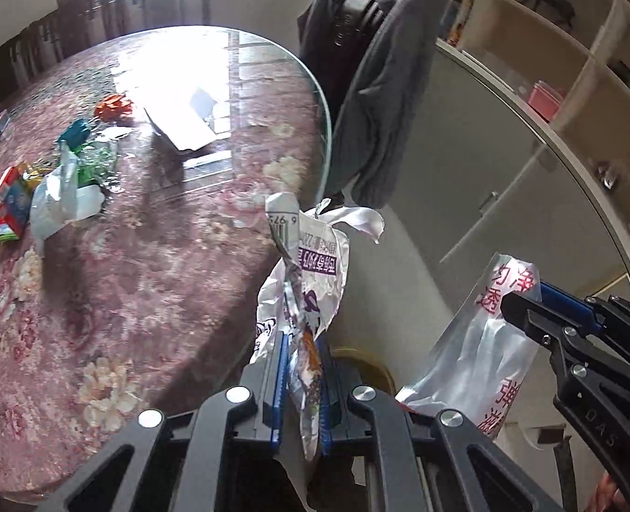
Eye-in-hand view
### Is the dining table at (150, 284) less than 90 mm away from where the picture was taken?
no

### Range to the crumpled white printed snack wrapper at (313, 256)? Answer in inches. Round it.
4 in

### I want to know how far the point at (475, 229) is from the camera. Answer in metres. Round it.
0.89 m

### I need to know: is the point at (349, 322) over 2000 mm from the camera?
no

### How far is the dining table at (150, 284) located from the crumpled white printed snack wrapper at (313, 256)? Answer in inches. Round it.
7 in

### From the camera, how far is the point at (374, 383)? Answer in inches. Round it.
30 in

